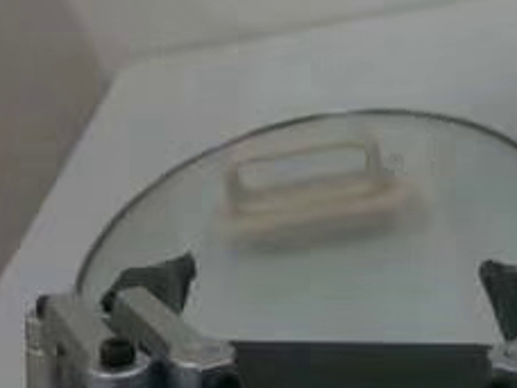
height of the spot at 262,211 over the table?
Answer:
31 mm
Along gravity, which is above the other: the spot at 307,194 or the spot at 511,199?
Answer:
the spot at 307,194
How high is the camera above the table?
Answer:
268 mm
